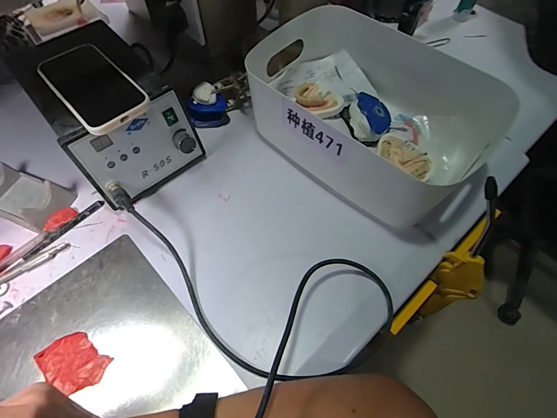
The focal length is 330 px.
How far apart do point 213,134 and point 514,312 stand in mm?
1091

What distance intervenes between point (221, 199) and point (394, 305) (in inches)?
10.06

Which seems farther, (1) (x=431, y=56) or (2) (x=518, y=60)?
(2) (x=518, y=60)

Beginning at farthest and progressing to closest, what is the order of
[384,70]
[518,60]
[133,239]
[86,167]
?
[518,60] → [384,70] → [133,239] → [86,167]

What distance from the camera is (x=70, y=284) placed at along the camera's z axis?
15.37 inches

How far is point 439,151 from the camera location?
1.564ft

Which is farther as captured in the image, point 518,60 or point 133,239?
point 518,60

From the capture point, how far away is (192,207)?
446mm

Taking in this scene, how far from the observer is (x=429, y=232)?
0.42 m

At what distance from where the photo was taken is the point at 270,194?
1.474 feet

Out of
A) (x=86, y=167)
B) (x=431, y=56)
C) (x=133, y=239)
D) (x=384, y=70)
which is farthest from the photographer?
(x=384, y=70)

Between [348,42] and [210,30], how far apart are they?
8.35 inches

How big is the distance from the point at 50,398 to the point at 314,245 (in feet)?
0.93

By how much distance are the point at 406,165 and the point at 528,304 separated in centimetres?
122.3

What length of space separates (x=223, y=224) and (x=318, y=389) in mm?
226

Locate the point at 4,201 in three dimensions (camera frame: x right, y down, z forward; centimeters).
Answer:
(-36.3, -1.0, 43.9)

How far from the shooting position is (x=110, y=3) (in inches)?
26.64

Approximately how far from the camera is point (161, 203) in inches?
17.56

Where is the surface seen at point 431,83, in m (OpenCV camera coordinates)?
(0.221, -0.180, 0.478)

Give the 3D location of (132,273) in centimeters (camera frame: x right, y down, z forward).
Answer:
(-17.7, 7.9, 39.8)

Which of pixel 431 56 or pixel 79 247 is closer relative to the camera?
pixel 79 247

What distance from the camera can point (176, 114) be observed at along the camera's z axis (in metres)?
0.42

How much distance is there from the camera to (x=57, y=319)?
0.37 metres
